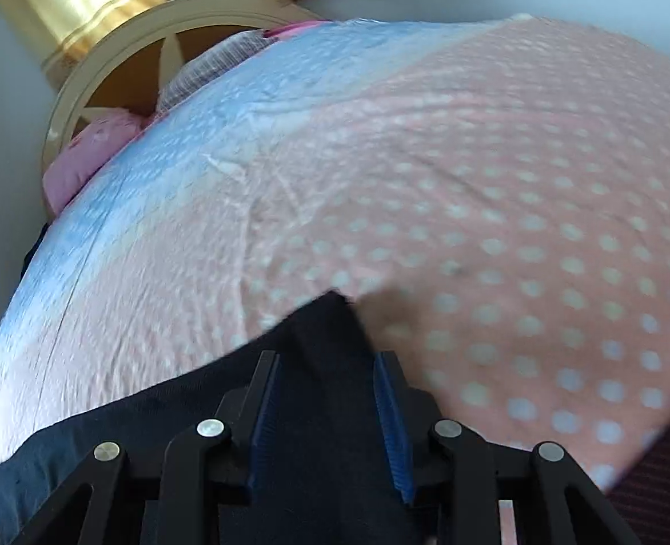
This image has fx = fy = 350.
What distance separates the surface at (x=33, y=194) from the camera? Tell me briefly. The camera is separated from the surface at (x=33, y=194) by 150.3 centimeters.
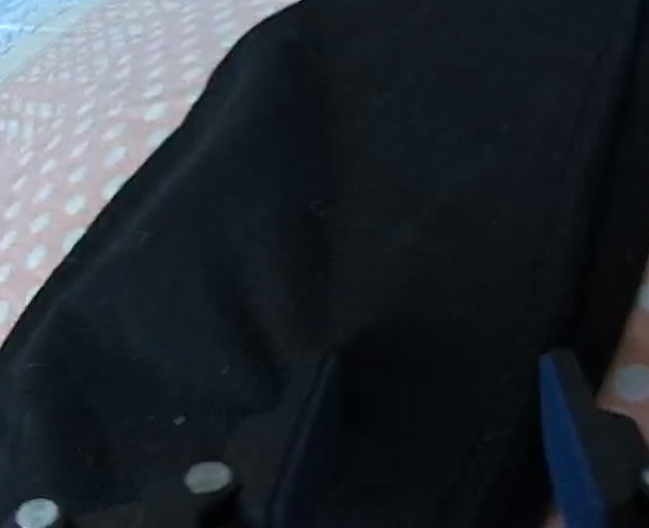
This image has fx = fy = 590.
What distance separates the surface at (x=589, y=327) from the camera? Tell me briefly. The camera is separated from the surface at (x=589, y=327) by 12.6 centimeters.
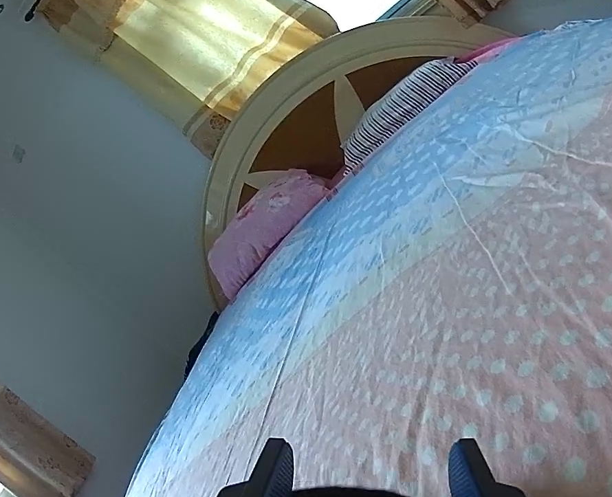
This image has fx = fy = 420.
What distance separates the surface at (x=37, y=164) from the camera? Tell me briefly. The camera is separated from the surface at (x=37, y=164) by 212.0 centimeters.
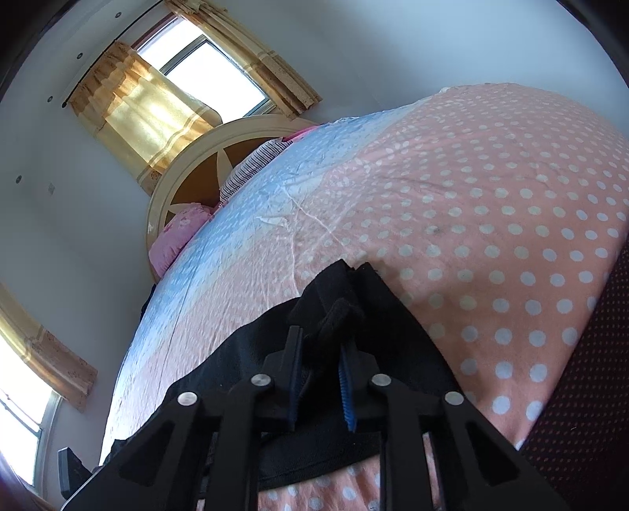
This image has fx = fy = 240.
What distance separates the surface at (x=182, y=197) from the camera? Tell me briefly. The camera is separated from the surface at (x=182, y=197) by 163.8 centimeters.
